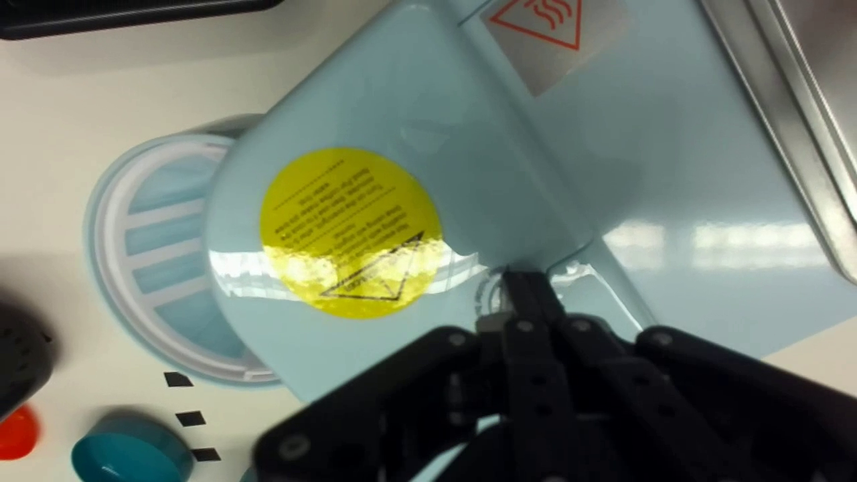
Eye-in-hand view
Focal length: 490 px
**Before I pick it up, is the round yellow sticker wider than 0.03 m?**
Yes

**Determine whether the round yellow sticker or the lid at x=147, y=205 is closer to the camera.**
The round yellow sticker

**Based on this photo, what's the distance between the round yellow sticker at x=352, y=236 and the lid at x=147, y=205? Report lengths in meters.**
0.095 m

